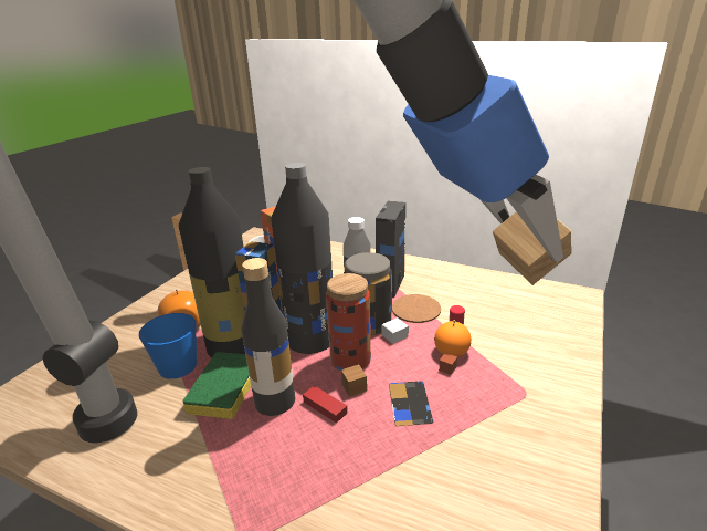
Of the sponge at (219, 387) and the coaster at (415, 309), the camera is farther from the coaster.
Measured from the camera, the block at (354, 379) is 70.2 centimetres away.
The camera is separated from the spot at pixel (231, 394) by 69.1 centimetres.
